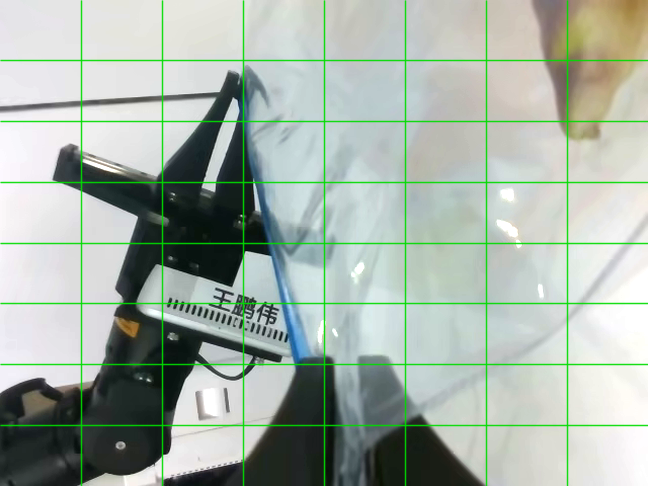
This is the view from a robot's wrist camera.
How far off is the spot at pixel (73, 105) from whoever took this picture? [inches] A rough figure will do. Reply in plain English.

Somewhere near 16 inches.

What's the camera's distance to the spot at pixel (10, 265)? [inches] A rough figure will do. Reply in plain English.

The depth is 17 inches.

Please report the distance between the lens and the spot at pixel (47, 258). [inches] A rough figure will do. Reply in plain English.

Estimated at 17 inches.

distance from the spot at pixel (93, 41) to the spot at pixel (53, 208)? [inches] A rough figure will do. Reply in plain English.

Approximately 5 inches.

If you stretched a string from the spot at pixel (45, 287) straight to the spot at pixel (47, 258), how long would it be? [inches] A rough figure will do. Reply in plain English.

About 1 inch, straight-line.

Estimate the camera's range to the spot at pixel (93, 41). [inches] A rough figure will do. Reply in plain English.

Roughly 15 inches.

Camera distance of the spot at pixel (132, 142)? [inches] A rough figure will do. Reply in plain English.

I'd estimate 16 inches.

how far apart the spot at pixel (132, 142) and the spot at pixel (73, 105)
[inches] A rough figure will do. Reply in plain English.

Estimated: 2 inches.

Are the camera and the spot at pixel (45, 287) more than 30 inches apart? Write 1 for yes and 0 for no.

0

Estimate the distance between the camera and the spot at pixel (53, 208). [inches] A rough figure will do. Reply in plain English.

Close to 16 inches.

